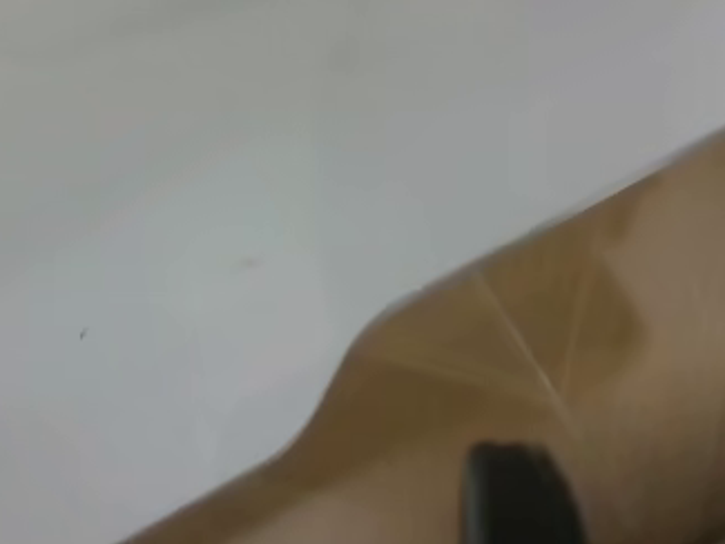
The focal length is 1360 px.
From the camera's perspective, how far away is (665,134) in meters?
0.49

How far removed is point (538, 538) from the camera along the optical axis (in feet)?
0.35

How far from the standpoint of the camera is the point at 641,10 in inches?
19.85

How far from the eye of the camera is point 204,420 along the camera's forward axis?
44.9 cm

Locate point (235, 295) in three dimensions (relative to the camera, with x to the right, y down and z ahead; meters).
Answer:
(-0.043, 0.008, 0.460)

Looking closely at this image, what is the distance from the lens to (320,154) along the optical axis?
475 mm

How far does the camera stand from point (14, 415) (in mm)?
441

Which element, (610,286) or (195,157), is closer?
(195,157)

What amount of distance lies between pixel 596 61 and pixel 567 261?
86.5cm

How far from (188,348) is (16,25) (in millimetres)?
131

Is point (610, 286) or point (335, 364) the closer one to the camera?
point (335, 364)

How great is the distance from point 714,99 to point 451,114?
95 millimetres

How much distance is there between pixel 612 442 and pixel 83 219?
937 mm

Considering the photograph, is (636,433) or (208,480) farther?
(636,433)

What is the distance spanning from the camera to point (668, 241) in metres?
1.37

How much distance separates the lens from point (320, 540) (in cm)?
125.0

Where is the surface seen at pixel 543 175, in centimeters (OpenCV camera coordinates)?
(6.3, -3.4, 48.4)

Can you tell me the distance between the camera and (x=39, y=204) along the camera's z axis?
0.46 metres

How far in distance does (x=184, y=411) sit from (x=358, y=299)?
0.07 m

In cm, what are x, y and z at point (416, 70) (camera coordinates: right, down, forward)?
(1.9, -7.2, 48.7)

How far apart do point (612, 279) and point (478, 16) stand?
89.0cm
